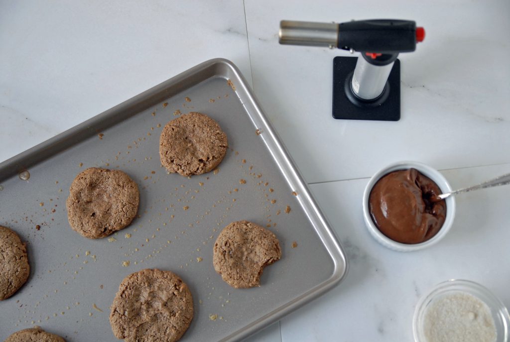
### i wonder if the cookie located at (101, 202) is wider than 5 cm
Yes

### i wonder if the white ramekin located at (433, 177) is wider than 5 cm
Yes

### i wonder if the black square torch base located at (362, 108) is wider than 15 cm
No

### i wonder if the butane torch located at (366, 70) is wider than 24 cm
No

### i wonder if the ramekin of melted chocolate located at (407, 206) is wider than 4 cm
Yes

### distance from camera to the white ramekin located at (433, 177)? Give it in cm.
59.3 cm

